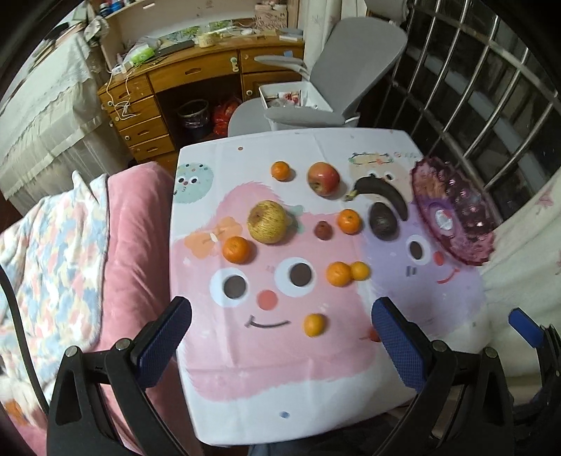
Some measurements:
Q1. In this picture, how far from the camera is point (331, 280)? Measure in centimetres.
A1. 33.3cm

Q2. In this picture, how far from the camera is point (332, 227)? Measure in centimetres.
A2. 39.6cm

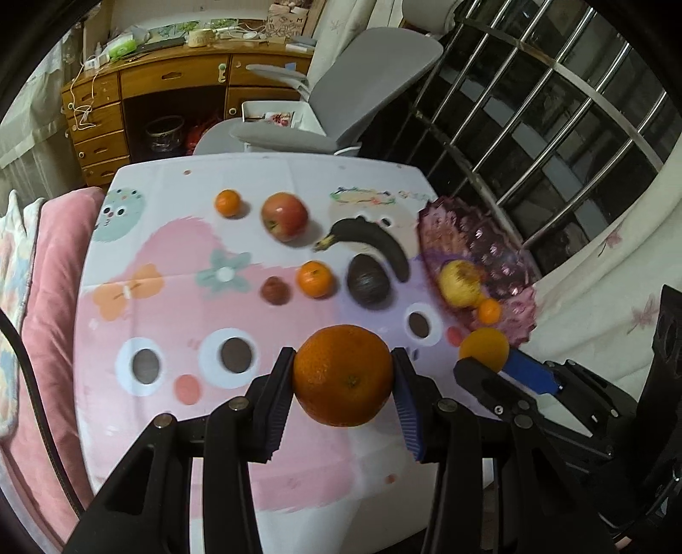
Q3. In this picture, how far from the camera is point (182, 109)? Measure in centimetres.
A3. 102.6cm

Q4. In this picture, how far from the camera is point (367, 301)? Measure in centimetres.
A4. 31.3cm

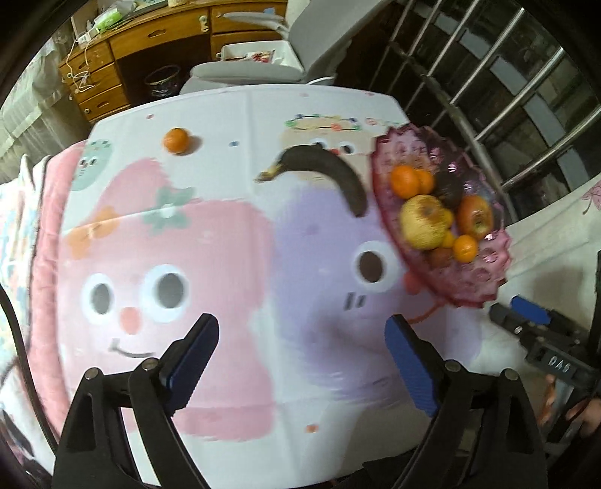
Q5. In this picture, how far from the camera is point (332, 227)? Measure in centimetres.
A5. 29.0cm

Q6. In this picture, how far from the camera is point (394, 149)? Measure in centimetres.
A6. 28.3cm

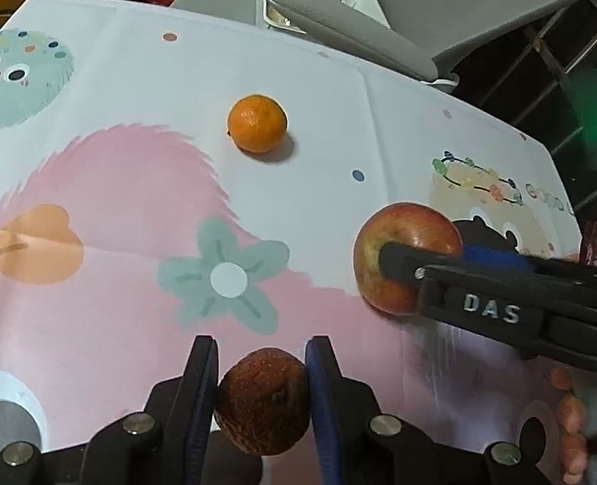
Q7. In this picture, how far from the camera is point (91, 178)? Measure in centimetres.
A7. 21.9cm

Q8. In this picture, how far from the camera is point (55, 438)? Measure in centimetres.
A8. 15.1cm

